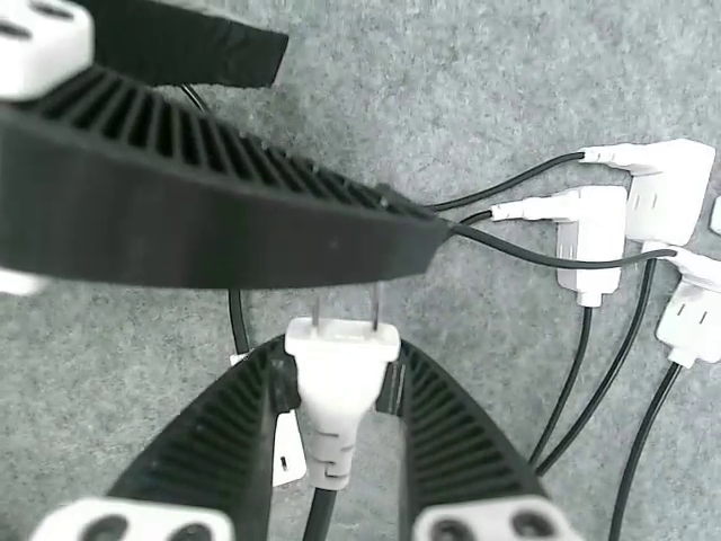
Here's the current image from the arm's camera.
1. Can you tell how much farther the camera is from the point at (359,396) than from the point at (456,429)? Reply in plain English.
About 0.021 m.
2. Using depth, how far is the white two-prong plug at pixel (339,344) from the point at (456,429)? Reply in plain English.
Close to 0.033 m.
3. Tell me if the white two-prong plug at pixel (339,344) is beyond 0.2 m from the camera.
no
